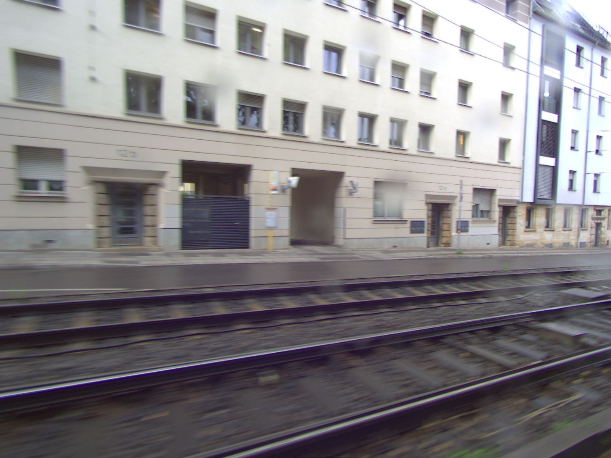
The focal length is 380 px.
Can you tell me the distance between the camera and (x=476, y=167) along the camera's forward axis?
76.8ft

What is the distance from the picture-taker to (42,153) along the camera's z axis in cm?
1328

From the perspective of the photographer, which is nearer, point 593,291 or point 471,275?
point 593,291

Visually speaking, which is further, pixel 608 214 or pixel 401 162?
pixel 608 214

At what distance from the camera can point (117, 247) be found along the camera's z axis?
14092 mm

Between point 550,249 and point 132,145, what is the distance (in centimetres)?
2396

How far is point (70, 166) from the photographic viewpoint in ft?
43.7

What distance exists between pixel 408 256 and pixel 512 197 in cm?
1380

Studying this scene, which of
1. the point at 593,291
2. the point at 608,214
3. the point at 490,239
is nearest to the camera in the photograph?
the point at 593,291

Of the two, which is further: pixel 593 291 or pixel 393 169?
pixel 393 169

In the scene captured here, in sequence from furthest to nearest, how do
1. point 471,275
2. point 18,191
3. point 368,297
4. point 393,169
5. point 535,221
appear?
point 535,221, point 393,169, point 18,191, point 471,275, point 368,297

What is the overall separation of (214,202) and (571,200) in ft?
94.2

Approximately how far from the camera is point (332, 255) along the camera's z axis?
51.3ft

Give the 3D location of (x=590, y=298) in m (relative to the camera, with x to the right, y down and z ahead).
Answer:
(5.60, 1.31, 7.09)

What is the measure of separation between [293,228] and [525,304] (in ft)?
61.9

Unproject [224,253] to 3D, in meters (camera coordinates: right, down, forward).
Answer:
(-2.98, 0.87, 14.11)

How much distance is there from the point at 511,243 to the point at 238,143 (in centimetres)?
2002

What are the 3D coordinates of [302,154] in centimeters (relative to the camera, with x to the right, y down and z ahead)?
(-11, -334, 1747)

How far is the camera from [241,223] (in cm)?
1659

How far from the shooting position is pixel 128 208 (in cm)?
1491

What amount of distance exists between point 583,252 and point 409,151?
1202 cm

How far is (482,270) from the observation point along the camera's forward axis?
11.3m

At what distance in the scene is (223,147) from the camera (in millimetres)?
15753
